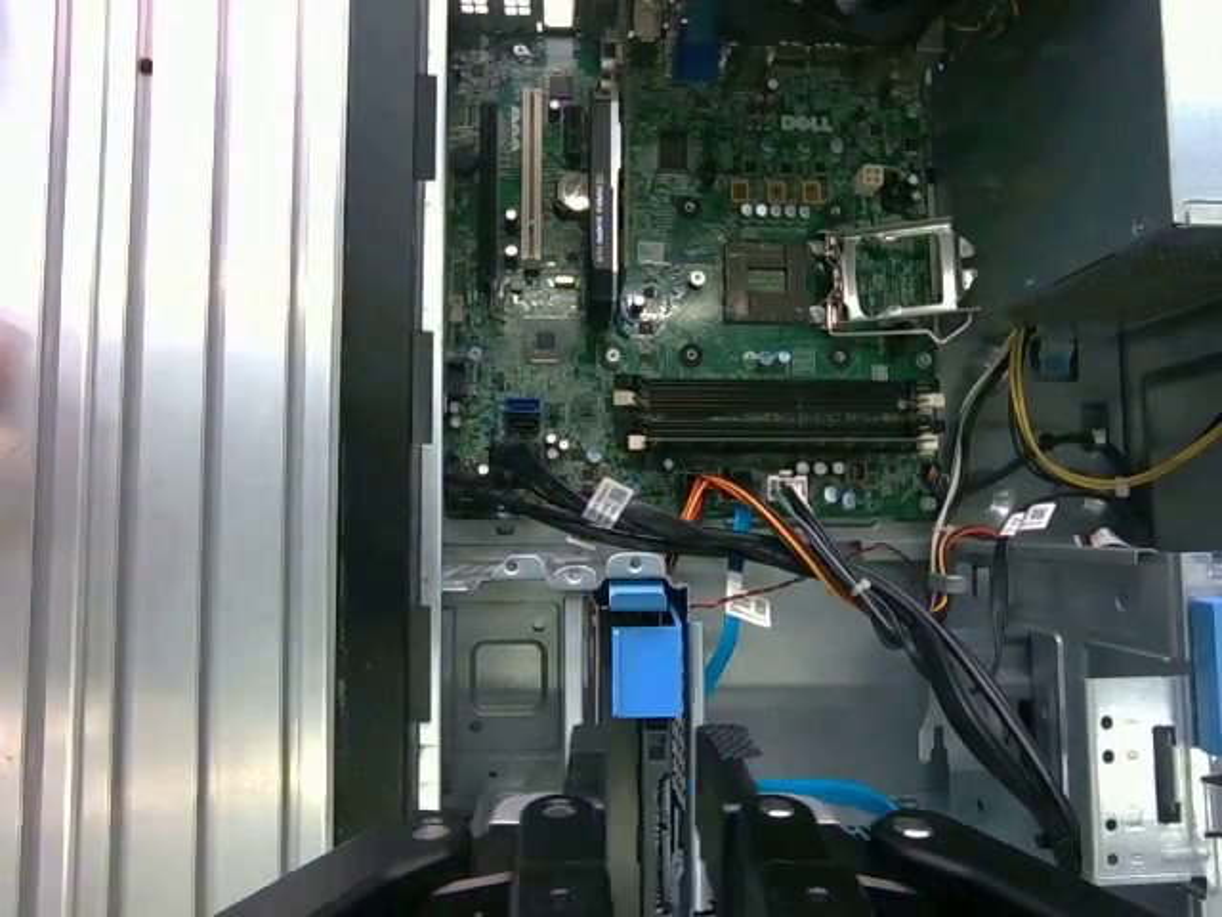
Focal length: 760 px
Q: Is the small blue latch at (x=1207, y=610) found to the left or right of the motherboard at (x=646, y=190) in this wrist-cam image?
A: right
Q: If the blue bracket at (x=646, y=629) were pushed to the motherboard at (x=646, y=190), would it move closer to the viewer or farther from the viewer?
A: farther
Q: The motherboard at (x=646, y=190) is where the small blue latch needs to go. Does it have to move closer to the camera or farther from the camera?
A: farther
